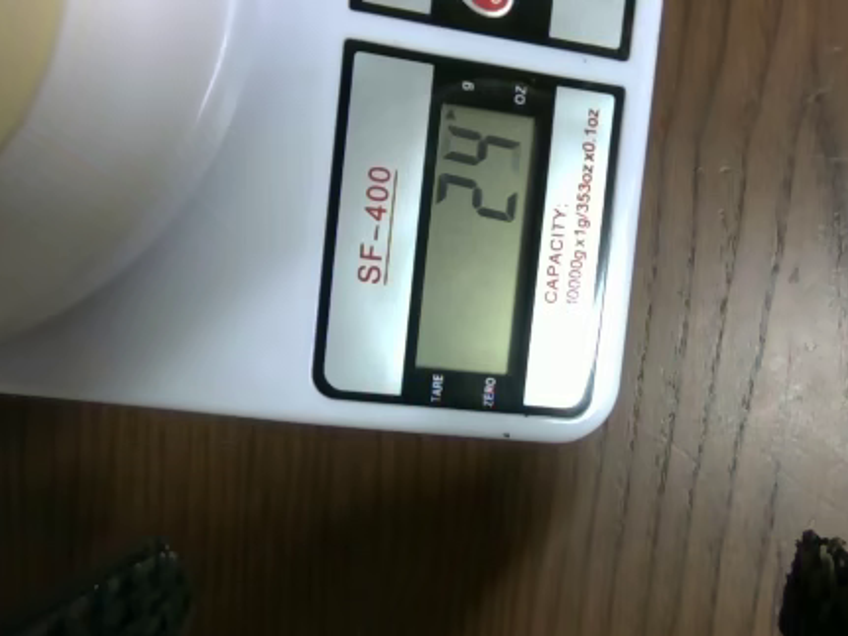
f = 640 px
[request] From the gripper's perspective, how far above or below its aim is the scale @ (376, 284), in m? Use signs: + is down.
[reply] -0.030
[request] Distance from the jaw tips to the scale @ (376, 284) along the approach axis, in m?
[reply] 0.048
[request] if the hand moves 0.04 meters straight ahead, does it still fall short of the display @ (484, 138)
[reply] yes
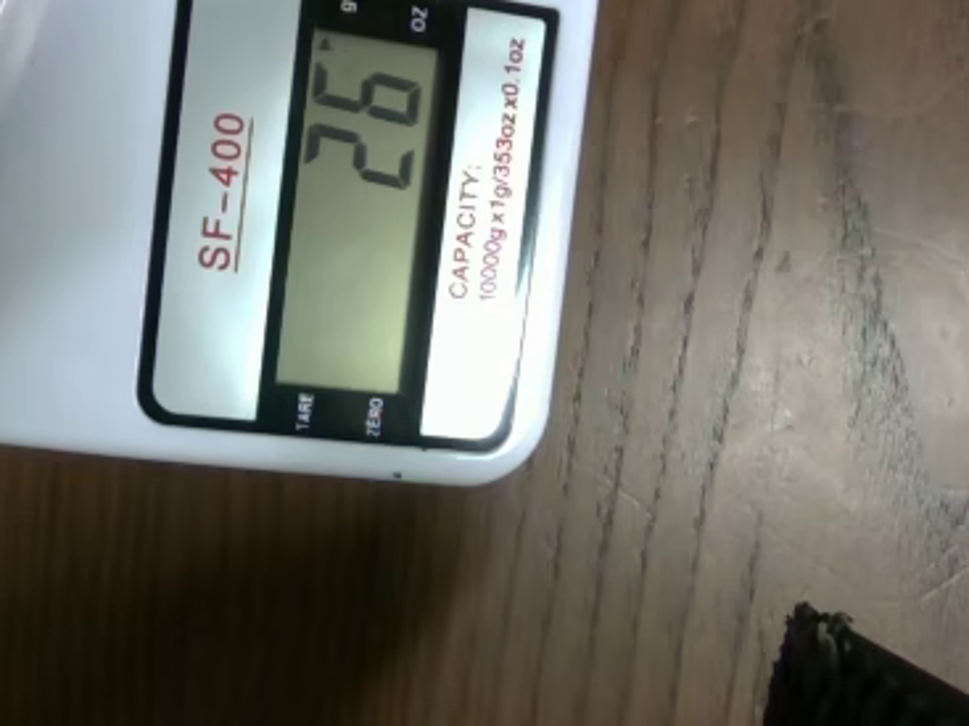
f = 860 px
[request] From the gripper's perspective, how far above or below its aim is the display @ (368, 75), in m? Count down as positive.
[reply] -0.056
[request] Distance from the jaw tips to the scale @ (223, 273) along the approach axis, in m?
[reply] 0.047
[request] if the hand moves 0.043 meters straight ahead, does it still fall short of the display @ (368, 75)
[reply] yes
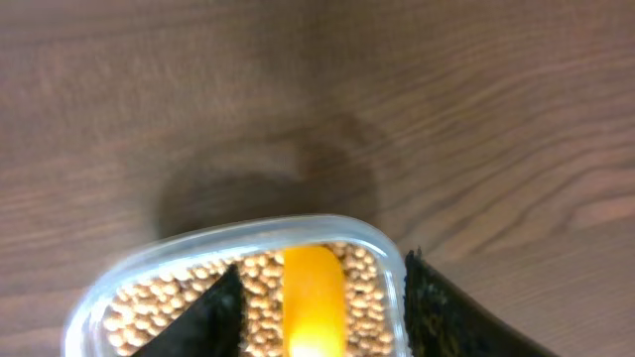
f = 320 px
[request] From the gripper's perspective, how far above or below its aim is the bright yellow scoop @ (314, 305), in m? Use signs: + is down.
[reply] 0.049
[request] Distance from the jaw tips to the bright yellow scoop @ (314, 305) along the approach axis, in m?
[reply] 0.042
